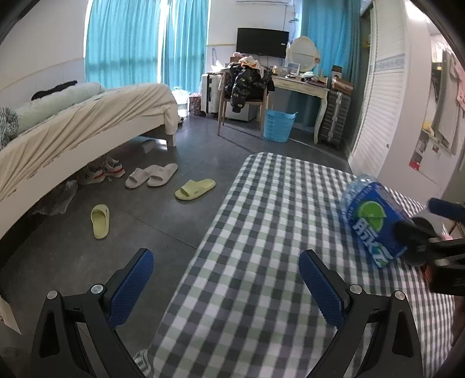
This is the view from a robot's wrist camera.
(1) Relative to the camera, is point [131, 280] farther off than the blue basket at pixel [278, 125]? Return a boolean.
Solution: false
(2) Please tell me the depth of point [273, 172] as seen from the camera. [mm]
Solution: 300mm
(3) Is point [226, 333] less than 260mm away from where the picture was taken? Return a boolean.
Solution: true
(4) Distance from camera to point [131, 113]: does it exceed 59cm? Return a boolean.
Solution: true
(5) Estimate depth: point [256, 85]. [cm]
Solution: 146.3cm
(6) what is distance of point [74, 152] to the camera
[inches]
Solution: 28.4in
